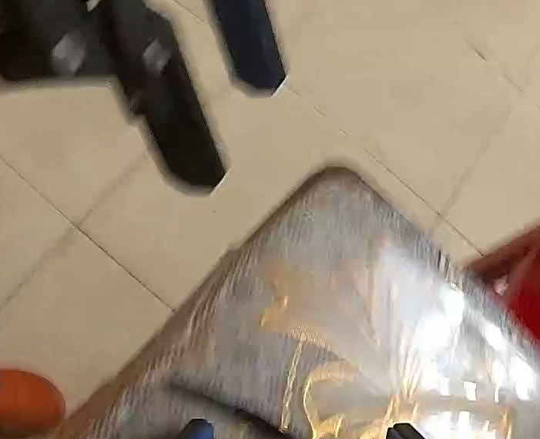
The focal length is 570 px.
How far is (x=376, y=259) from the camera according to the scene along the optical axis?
20.5cm

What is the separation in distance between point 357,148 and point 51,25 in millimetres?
1073

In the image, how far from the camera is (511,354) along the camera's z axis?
20.5 centimetres

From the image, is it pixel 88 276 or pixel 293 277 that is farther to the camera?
pixel 88 276

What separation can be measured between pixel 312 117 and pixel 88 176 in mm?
457

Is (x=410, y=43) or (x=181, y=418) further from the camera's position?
(x=410, y=43)

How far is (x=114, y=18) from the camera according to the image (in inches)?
4.94

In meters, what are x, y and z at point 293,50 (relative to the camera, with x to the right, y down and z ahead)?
(0.048, -0.367, 1.207)

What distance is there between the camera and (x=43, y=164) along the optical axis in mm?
959

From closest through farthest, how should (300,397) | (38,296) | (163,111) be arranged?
(163,111) → (300,397) → (38,296)

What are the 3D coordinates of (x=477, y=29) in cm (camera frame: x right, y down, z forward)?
(54.4, -52.3, 141.6)

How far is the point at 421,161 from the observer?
119.0 cm

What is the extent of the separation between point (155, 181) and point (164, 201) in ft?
0.134

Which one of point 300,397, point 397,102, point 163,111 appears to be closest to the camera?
point 163,111

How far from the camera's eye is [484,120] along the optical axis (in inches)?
50.80

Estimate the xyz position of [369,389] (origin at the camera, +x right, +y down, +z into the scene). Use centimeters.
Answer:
(3.4, 5.7, 18.6)

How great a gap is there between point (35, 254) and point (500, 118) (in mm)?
1075

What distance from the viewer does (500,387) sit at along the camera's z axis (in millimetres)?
199

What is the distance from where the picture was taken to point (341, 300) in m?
0.196

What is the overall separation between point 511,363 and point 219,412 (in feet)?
0.376

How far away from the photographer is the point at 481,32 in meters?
1.413

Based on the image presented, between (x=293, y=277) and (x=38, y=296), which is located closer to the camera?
(x=293, y=277)

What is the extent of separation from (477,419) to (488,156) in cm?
116.2
